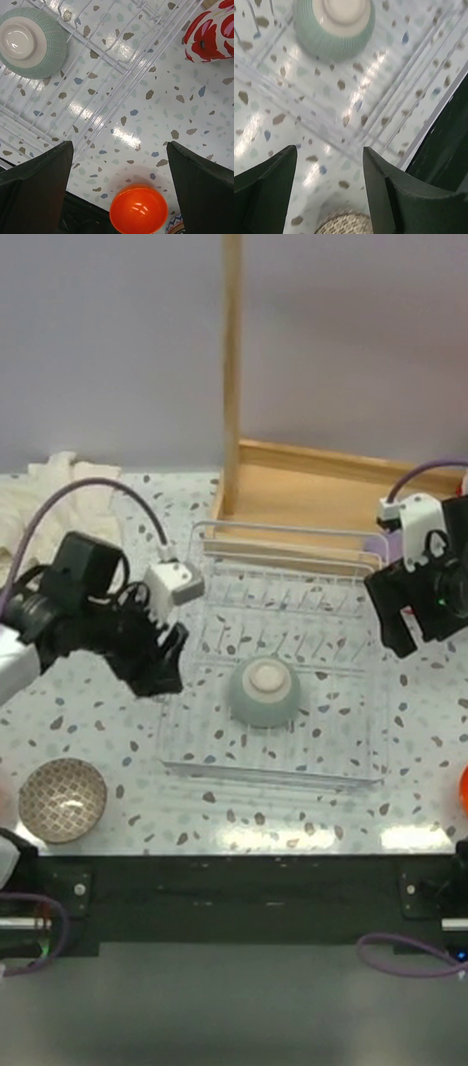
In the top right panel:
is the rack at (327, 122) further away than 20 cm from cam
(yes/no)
yes

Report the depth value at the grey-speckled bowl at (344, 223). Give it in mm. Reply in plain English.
The z-distance from the camera to the grey-speckled bowl at (344, 223) is 270 mm.

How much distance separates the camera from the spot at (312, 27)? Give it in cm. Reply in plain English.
The camera is separated from the spot at (312, 27) by 22.4 cm.

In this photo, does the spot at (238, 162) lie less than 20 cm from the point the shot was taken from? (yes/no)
no

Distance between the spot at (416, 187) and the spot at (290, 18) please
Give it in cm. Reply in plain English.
The 3D distance between the spot at (416, 187) and the spot at (290, 18) comes to 28.7 cm.

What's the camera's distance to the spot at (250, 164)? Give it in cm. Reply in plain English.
In this image, the depth of the spot at (250, 164) is roughly 28.1 cm.

